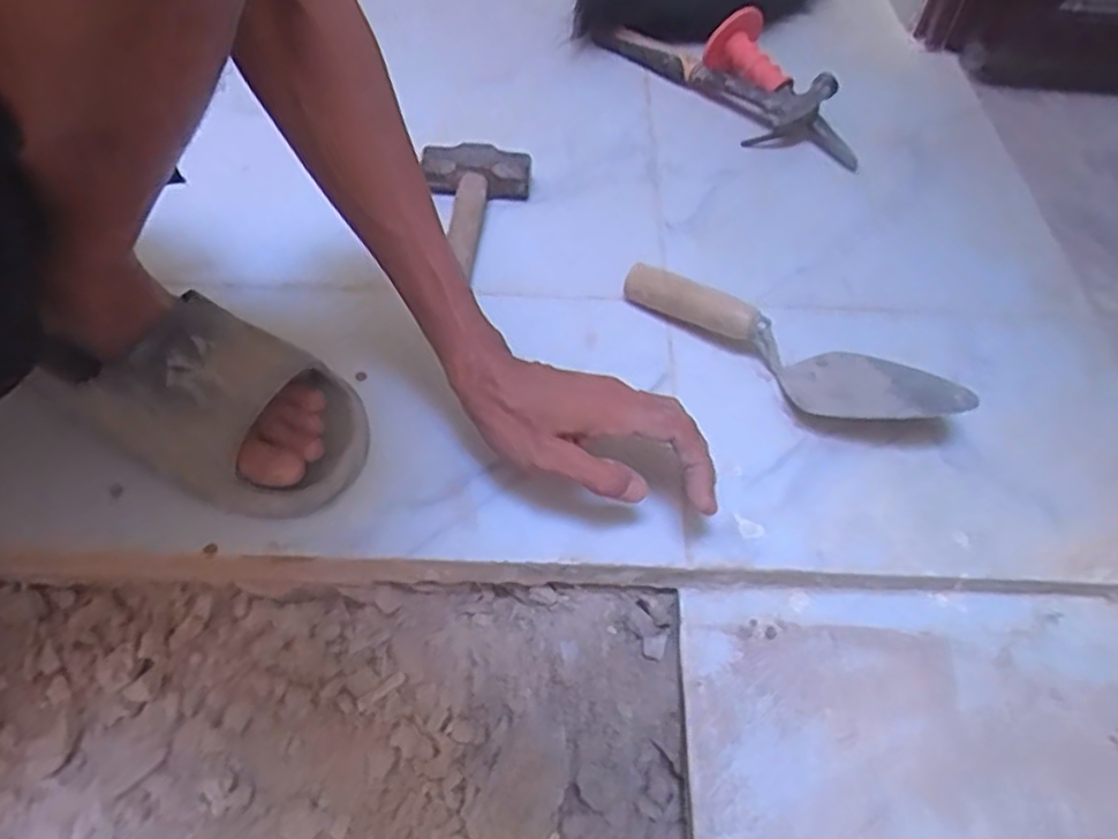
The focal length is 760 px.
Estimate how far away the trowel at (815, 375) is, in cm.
59.9
